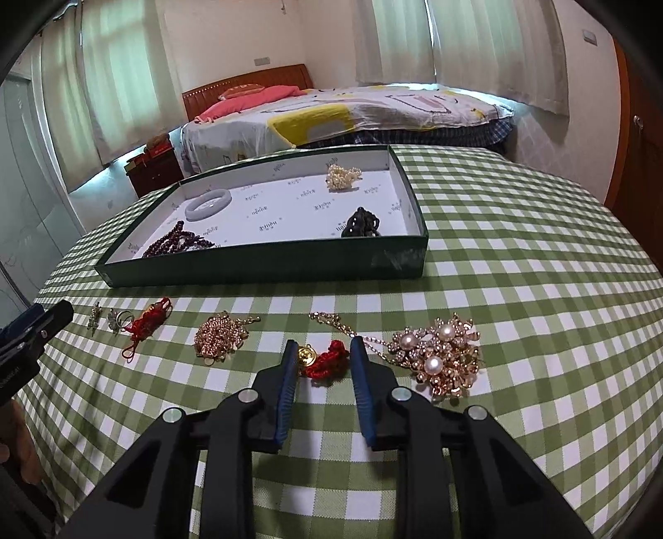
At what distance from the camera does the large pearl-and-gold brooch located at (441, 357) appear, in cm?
11.2 centimetres
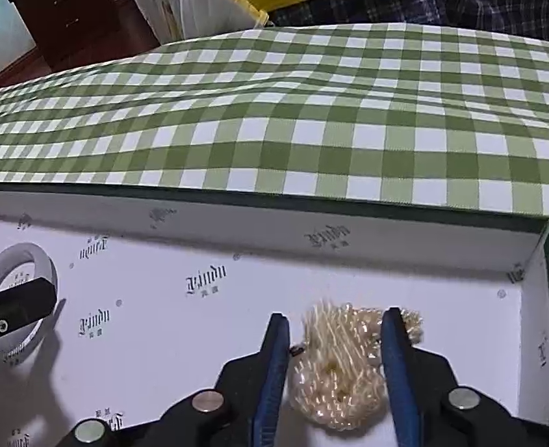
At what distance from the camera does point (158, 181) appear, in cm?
21.0 centimetres
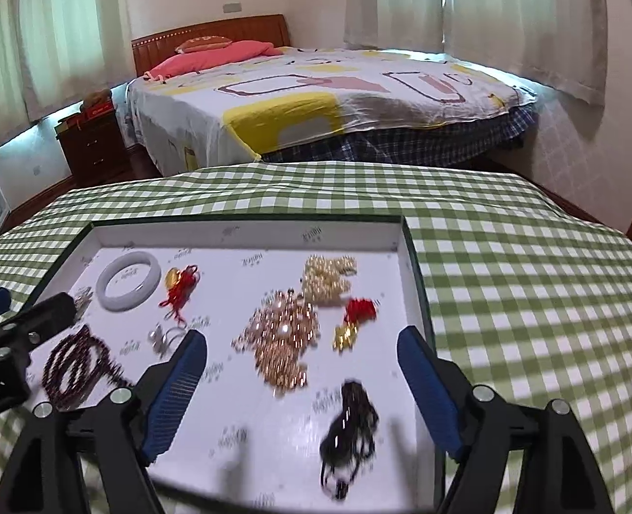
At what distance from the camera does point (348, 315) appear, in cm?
20.3 centimetres
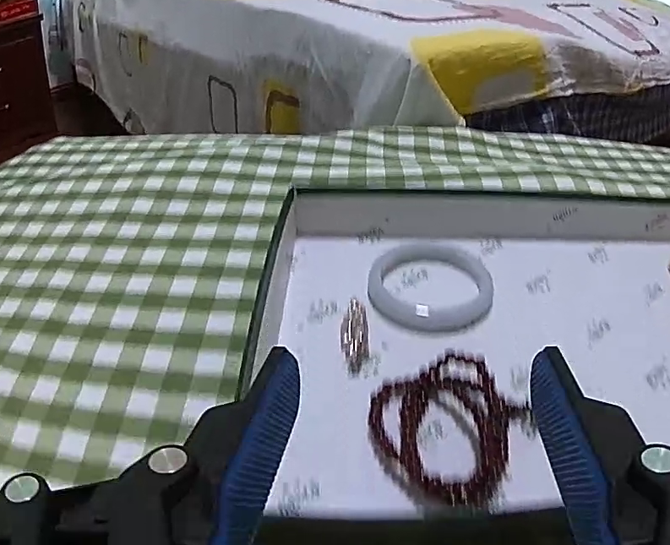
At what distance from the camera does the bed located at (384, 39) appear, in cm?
51.2 centimetres
